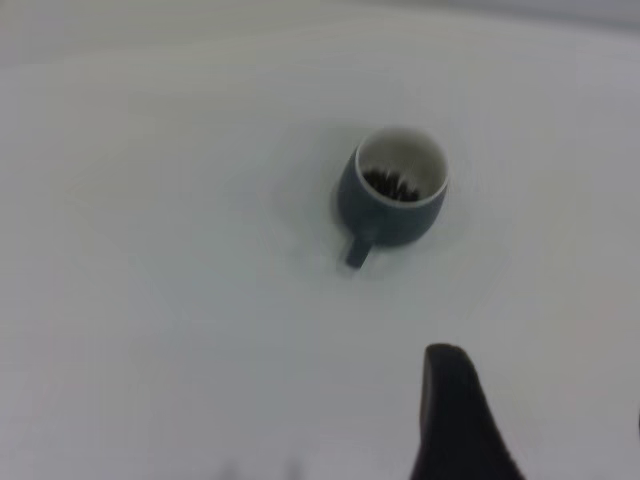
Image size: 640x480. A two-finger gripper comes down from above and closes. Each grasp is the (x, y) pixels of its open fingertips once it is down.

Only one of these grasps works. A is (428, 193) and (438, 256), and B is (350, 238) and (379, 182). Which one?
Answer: B

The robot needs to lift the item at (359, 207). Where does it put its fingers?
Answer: [[339, 176], [443, 208]]

